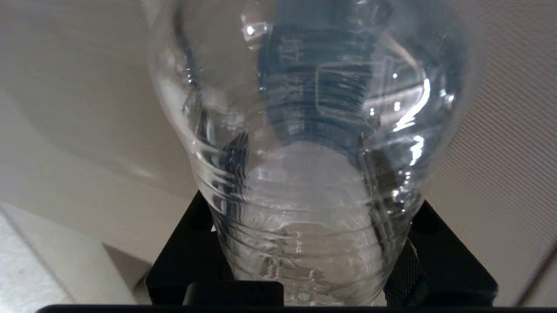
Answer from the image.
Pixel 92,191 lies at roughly 24 cm from the camera.
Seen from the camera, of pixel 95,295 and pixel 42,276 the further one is pixel 95,295.
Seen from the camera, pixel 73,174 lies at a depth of 24 cm.
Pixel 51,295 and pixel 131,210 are 65 cm apart.
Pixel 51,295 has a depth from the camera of 65 cm.
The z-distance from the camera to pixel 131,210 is 23 cm.
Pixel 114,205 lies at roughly 24 cm from the camera.
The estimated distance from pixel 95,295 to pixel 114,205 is 67 cm.
